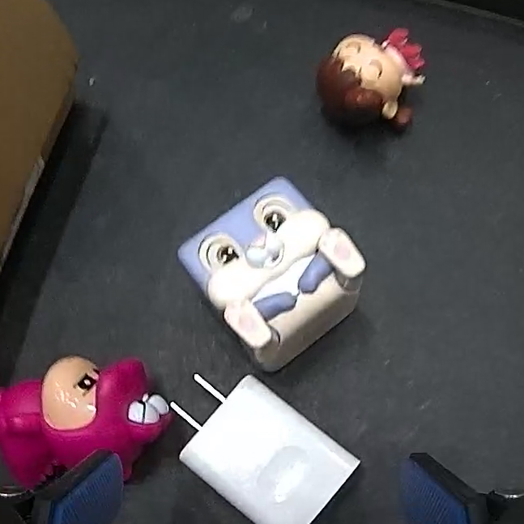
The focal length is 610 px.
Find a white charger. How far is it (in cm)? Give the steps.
Position in the image: (257, 449)
Opposite edges: (218, 492), (288, 405)
Span in the image = sqrt((288 - 218)**2 + (492 - 405)**2) = 112 px
True span ~ 3.4 cm
Distance = focal length * true span / span in the image = 610 * 3.4 / 112 = 18.5 cm
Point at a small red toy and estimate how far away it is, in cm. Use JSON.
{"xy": [46, 423], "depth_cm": 17.5}
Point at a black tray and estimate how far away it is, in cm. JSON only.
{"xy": [500, 342], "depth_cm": 19.9}
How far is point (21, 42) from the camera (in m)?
0.179
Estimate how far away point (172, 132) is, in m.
0.235
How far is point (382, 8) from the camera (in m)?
0.244
